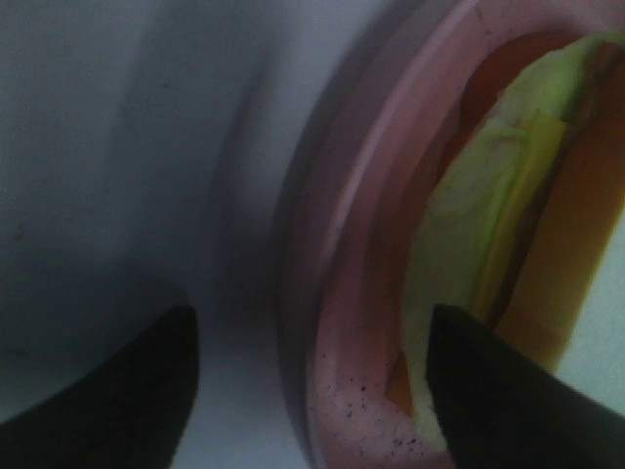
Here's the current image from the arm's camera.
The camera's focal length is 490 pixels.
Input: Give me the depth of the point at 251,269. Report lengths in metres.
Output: I'd estimate 0.133 metres.
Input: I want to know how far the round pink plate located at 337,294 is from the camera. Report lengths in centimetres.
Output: 14.8 centimetres.
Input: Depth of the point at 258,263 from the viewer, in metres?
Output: 0.134 metres, roughly.
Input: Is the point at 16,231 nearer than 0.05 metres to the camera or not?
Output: nope
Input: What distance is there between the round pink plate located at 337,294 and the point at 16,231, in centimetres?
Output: Estimated: 8.6 centimetres.
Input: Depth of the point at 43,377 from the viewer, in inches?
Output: Roughly 4.3 inches from the viewpoint.
